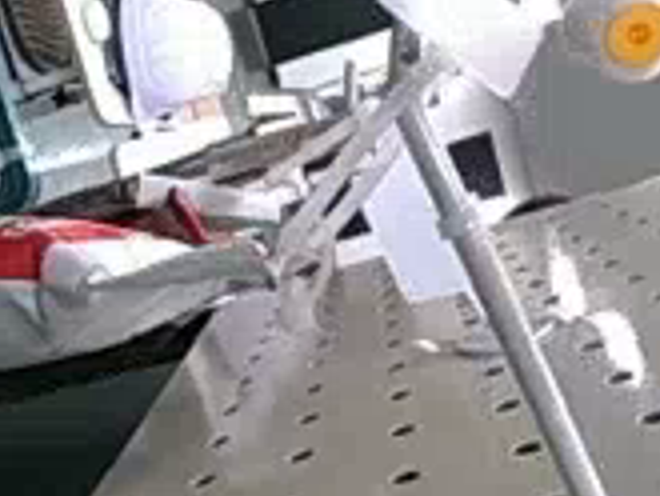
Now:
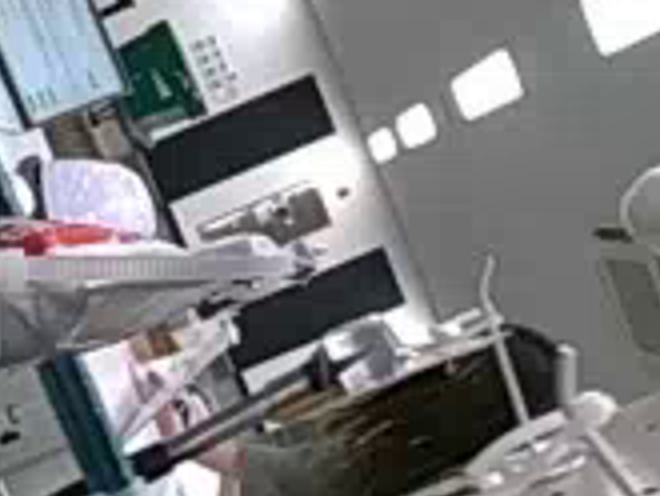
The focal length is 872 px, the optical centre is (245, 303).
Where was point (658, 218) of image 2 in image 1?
[575, 23]
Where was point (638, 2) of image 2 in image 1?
out of view
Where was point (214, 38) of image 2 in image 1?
out of view
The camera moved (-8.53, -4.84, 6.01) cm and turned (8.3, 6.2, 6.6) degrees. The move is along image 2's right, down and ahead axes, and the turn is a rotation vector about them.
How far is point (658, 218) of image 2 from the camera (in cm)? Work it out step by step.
Match in image 1: (575, 23)
Lens distortion: small
Without the rotation = (575, 23) rotated by (-8.3, -6.2, -6.6) degrees = (437, 135)
Parallax in x = 437 - 658 = -221 px
Pixels from centre = 437 - 245 = 192 px
Depth = (focal length * move right - pixels from centre * move ahead) / parallax = (872 * (-8.53) - 192 * 6.01) / (-221) = (-7438.16 - 1153.92) / (-221) = -8592.08 / (-221) = 38.9 cm
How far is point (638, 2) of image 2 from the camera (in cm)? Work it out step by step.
Match in image 1: out of view, so can't triangulate
Depth ≈ 325.8 cm
